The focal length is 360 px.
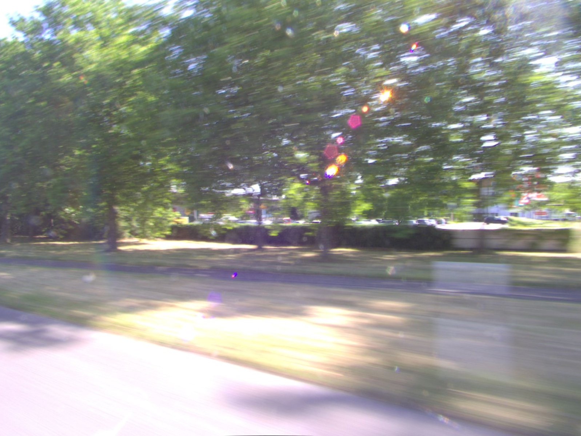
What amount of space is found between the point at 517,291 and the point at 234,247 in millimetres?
22289

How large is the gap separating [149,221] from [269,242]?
12.5 meters

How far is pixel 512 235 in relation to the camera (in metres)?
21.4

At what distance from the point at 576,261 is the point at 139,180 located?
2251 cm

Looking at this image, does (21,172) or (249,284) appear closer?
(249,284)

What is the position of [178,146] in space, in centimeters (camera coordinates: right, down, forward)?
(-383, -236, 1202)

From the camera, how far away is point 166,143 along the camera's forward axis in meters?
12.0

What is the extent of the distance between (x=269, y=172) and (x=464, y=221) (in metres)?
17.2

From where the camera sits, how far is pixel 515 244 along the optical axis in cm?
2137

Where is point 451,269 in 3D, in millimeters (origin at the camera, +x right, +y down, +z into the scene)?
(5590, 1739, 12808)

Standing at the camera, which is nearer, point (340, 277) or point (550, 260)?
point (340, 277)

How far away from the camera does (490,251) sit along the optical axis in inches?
769

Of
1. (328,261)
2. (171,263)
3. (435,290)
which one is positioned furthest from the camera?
(328,261)

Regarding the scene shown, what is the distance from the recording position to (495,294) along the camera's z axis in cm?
841

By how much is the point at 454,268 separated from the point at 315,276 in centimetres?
526

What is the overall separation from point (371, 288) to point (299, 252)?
14.2 metres

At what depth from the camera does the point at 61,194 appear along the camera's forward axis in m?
19.2

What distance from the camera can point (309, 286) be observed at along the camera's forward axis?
8.74m

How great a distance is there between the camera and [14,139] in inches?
816

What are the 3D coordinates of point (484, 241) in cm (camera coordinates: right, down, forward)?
(1019, 122, 1945)

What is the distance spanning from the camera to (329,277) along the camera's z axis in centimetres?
1131

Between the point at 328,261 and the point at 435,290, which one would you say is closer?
the point at 435,290

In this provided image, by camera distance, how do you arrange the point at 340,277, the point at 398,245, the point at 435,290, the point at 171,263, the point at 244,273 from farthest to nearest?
the point at 398,245 → the point at 171,263 → the point at 244,273 → the point at 340,277 → the point at 435,290
